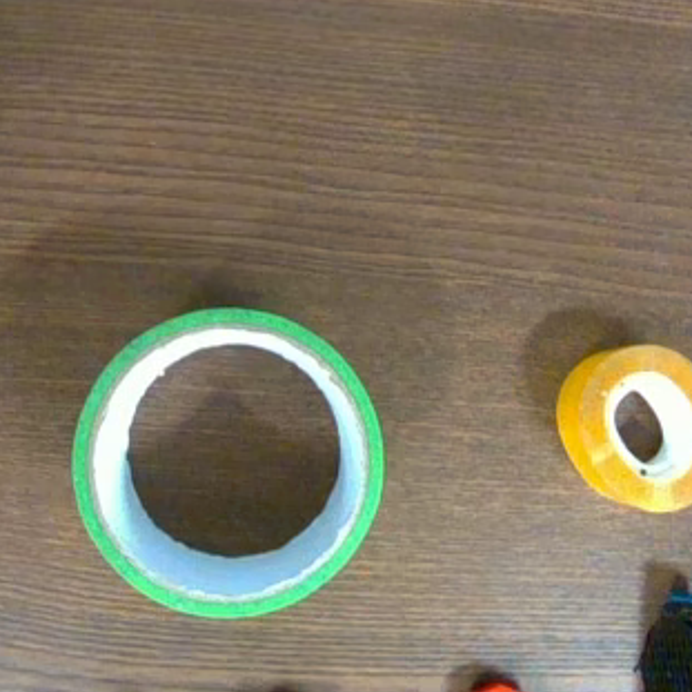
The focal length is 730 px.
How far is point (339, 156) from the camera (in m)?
0.27
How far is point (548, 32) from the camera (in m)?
0.27
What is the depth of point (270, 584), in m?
0.21
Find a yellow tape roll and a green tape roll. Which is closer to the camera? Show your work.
Yellow tape roll: at (661, 483), depth ~ 24.8 cm
Green tape roll: at (205, 584), depth ~ 21.5 cm
Comparison: 21.5 < 24.8
Answer: green tape roll
